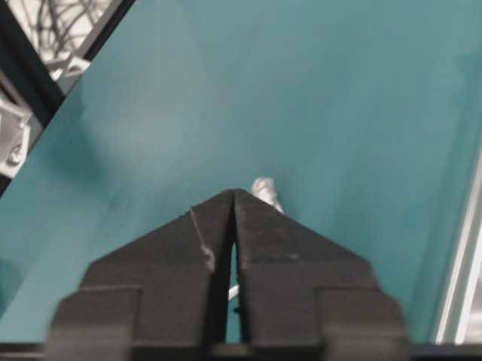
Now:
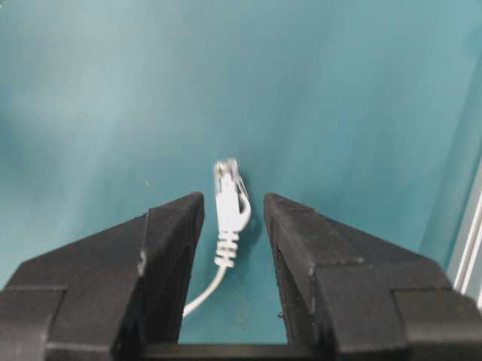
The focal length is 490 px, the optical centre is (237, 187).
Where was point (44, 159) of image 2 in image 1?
[122, 175]
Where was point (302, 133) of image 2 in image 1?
[326, 163]
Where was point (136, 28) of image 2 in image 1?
[200, 84]
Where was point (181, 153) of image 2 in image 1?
[229, 174]
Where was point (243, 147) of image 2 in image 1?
[279, 172]
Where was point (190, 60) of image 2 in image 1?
[239, 108]
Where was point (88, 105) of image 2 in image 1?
[159, 137]
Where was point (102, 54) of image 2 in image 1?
[172, 101]
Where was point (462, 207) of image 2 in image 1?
[458, 225]
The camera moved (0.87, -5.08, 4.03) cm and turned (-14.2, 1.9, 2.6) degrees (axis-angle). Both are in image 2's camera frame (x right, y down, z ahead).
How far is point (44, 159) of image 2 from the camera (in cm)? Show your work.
Same point in image 1: (122, 175)
Lens distortion: small
Corrected for the turn = (122, 175) rotated by (14.2, -1.9, -2.6) degrees = (97, 56)
Parallax in y = 56 − 159 = -103 px
Pixels from centre = 56 − 187 = -131 px
Depth = (focal length × move down − pixels from centre × move ahead) / parallax = (490 × (-5.08) − (-131) × 4.03) / (-103) = (-2489.2 − (-527.93)) / (-103) = -1961.27 / (-103) = 19.0 cm
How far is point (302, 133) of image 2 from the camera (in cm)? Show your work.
Same point in image 1: (326, 163)
Lens distortion: small
Corrected for the turn = (326, 163) rotated by (14.2, -1.9, -2.6) degrees = (309, 34)
Parallax in y = 34 − 133 = -99 px
Pixels from centre = 34 − 187 = -153 px
Depth = (focal length × move down − pixels from centre × move ahead) / parallax = (490 × (-5.08) − (-153) × 4.03) / (-99) = (-2489.2 − (-616.59)) / (-99) = -1872.61 / (-99) = 18.9 cm
